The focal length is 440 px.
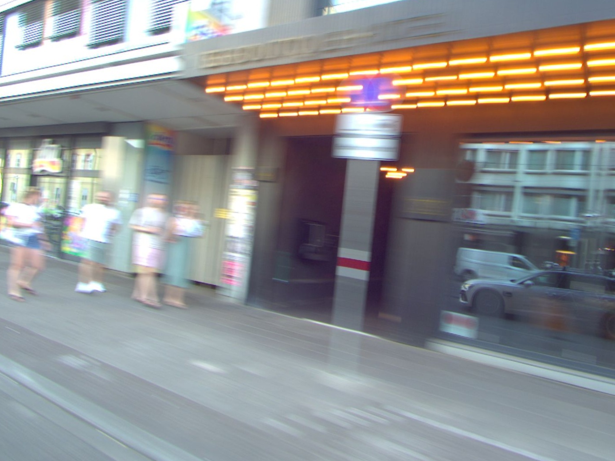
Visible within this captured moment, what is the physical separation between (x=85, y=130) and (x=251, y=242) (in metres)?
6.06

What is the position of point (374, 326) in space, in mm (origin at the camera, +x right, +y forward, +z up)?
(1162, 7362, -1581)

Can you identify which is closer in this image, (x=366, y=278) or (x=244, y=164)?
(x=244, y=164)

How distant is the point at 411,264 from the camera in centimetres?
627

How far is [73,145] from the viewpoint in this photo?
1202 centimetres

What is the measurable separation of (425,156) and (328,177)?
134 inches

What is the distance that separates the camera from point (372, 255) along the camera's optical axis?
449 inches

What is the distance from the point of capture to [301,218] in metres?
8.81

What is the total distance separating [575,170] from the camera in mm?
5313

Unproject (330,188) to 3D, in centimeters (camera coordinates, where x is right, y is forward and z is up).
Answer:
(51, 952, 88)

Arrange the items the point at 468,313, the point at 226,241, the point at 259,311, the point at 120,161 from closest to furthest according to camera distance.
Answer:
the point at 468,313, the point at 259,311, the point at 226,241, the point at 120,161

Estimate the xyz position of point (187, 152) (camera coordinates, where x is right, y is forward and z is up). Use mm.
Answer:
(-2971, 11319, 1869)

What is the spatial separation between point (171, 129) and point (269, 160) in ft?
13.2

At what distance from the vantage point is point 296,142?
26.8 feet

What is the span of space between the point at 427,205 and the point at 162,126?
23.2 feet

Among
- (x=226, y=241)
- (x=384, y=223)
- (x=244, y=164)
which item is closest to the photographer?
(x=244, y=164)

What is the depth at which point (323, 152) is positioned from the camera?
910cm

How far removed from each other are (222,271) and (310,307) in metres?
2.19

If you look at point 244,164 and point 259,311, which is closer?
point 259,311

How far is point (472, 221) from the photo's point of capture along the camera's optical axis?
623 cm

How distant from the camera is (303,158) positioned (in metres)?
8.69

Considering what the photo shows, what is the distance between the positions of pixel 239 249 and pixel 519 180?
4.96 m

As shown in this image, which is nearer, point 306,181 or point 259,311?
point 259,311
